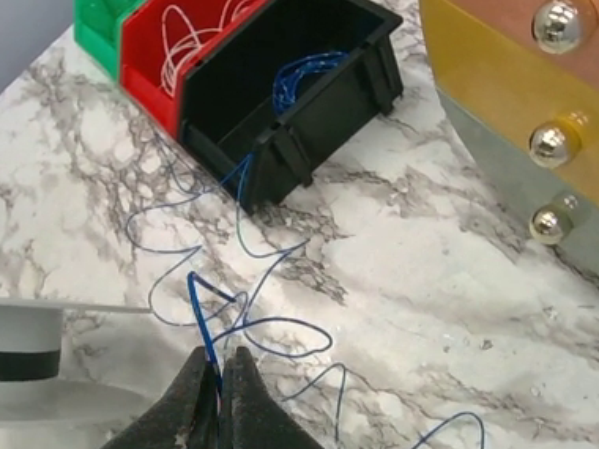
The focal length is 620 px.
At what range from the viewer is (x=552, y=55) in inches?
11.06

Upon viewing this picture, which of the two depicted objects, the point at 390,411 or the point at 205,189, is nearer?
the point at 390,411

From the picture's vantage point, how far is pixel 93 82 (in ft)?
2.303

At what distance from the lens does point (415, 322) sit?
0.431m

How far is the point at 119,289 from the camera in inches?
21.10

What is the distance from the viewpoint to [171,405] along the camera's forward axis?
0.101 metres

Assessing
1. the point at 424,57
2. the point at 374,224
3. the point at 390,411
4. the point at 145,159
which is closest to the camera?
the point at 390,411

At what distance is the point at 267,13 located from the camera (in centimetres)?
53.4

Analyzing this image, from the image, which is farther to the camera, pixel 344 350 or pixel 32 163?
pixel 32 163

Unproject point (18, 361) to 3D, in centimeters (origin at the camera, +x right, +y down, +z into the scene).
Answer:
(-17.3, 8.4, 36.3)

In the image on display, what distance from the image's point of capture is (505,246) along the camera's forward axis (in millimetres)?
439

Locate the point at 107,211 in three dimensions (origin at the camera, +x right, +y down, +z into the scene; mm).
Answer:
(-186, -12, 590)

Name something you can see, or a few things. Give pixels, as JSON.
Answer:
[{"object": "cable", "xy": [210, 345]}]

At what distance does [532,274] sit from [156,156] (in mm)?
361

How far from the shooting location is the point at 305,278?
18.84 inches

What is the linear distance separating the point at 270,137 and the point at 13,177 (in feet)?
1.195

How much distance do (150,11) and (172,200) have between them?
18.6cm

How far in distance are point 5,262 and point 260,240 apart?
0.926 feet
